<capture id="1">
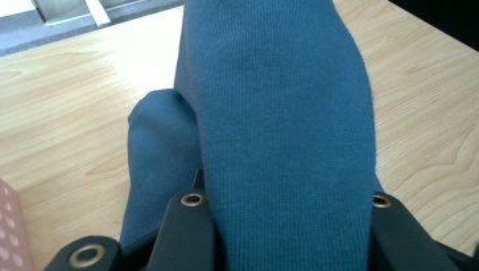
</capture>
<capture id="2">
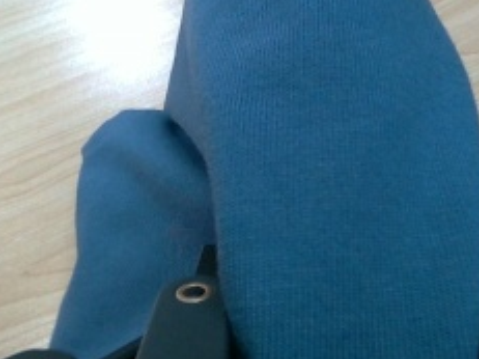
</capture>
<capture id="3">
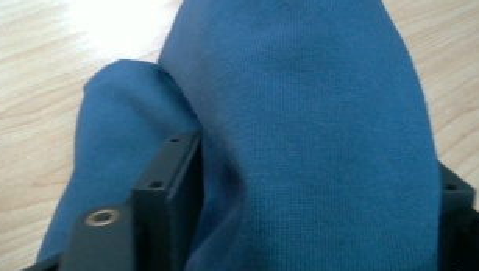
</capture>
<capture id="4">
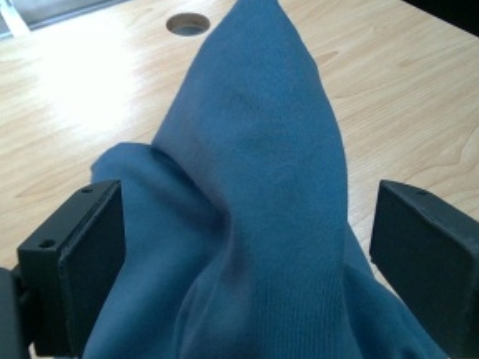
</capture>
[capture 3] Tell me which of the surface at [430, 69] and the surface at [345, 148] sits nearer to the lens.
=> The surface at [345, 148] is in front.
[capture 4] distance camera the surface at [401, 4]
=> Close to 45.1 centimetres.
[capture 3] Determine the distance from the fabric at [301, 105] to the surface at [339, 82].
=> That's roughly 0.9 centimetres.
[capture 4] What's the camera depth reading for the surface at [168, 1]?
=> Close to 43.4 centimetres.
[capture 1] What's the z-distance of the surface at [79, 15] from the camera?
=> Roughly 155.2 centimetres from the viewpoint.
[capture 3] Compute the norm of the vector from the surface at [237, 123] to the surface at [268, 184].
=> About 1.4 centimetres, straight-line.
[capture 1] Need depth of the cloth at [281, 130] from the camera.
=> Looks like 6.8 centimetres.
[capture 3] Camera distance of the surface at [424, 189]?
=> It's 6.3 centimetres away.
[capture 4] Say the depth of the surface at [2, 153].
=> The camera is 27.3 centimetres from the surface at [2, 153].
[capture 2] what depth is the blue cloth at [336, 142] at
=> Depth: 6.9 centimetres.
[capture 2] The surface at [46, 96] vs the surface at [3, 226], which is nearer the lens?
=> The surface at [3, 226].
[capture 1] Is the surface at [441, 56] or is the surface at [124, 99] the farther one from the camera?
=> The surface at [441, 56] sits farther back.
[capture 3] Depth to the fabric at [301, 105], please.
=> Depth: 6.8 centimetres.
